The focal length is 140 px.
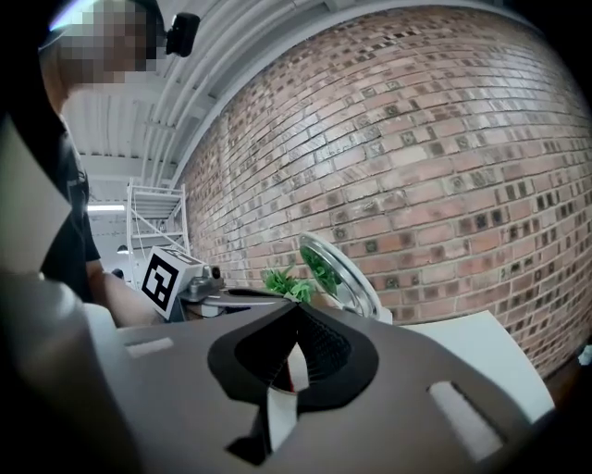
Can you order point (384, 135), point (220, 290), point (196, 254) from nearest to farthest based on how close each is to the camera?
point (220, 290), point (384, 135), point (196, 254)

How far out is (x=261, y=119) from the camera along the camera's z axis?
0.644m

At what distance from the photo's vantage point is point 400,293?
0.362m

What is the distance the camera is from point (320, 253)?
12.5 centimetres

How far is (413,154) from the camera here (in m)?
0.314

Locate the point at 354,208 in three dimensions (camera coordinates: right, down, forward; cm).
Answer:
(18.8, -8.8, 43.1)

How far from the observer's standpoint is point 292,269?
0.583 metres

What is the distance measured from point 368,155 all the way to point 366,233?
0.258 m

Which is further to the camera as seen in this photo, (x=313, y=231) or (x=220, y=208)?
(x=220, y=208)

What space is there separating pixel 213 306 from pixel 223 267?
91.3 centimetres

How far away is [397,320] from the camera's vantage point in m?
0.363

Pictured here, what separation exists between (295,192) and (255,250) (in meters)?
0.363

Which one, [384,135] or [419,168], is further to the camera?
[384,135]

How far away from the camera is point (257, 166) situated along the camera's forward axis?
0.667 m

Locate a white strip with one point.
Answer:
(297,370)

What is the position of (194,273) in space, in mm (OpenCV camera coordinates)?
(-134, 49, 156)

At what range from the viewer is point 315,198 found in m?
0.505

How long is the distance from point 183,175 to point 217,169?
3.789 ft
